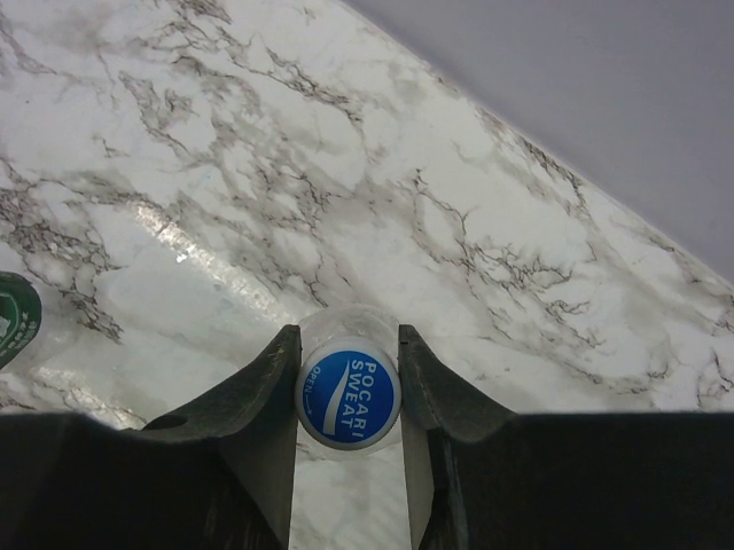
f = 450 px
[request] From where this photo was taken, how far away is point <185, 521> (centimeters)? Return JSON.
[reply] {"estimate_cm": 6.0}
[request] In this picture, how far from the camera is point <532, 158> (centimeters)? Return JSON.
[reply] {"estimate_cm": 37.2}
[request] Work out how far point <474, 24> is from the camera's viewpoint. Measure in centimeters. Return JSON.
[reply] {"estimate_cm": 37.9}
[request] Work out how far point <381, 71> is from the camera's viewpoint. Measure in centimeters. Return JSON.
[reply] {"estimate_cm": 37.9}
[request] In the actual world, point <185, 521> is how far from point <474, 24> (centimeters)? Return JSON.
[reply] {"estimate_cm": 42.0}
